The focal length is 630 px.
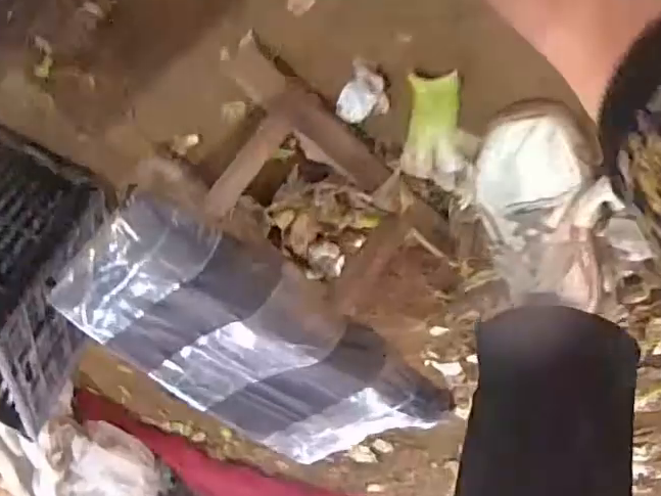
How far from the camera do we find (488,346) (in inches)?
18.29

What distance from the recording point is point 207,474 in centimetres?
127.5

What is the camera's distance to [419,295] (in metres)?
0.687

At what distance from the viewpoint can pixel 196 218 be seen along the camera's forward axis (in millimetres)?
394

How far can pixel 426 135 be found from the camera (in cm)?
51.9

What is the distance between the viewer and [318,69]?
1.688 ft

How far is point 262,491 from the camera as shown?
1.253 metres

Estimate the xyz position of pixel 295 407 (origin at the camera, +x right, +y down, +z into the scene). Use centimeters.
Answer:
(-3.2, 13.0, 51.0)

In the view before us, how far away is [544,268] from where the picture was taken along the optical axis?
481mm

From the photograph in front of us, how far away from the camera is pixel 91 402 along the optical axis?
1181mm
